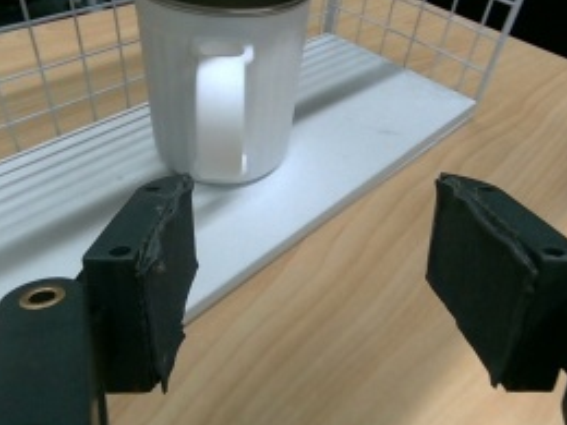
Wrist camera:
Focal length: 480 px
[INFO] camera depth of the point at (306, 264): 25.4 centimetres
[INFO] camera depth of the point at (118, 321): 7.9 centimetres
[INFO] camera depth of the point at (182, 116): 24.2 centimetres
